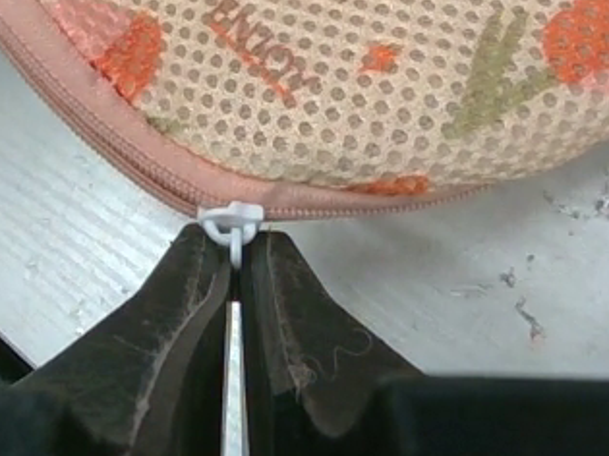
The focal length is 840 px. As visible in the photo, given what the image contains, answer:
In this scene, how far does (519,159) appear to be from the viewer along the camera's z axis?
14.3 cm

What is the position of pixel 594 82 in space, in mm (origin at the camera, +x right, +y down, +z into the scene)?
(47, -24, 139)

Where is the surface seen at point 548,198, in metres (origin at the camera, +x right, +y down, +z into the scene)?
(0.050, -0.007, 0.178)

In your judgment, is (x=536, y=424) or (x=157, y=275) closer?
(x=536, y=424)

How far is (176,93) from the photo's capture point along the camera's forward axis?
0.146 m

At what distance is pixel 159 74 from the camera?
0.480 feet

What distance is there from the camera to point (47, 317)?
200 millimetres

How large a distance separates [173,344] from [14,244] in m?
0.126

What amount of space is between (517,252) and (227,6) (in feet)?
0.260

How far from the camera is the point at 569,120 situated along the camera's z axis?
141 millimetres

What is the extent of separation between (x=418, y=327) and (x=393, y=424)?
0.145 m

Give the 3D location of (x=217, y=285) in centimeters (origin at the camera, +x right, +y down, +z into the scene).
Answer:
(-1.2, 0.8, 11.8)

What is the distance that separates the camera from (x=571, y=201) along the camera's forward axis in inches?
6.95

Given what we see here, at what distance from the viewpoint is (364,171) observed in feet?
0.471

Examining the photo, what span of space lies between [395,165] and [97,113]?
52 millimetres

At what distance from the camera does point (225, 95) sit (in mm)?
145

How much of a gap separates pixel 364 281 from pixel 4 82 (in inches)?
4.08

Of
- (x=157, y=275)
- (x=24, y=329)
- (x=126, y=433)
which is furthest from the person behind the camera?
(x=24, y=329)

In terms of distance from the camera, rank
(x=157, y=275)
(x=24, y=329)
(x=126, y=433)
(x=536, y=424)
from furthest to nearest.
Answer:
(x=24, y=329) > (x=157, y=275) > (x=126, y=433) > (x=536, y=424)

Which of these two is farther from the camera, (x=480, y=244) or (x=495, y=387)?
(x=480, y=244)

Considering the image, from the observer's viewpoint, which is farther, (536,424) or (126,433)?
(126,433)

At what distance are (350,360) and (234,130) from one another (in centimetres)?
6.7

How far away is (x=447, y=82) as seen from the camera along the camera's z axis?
0.141 metres
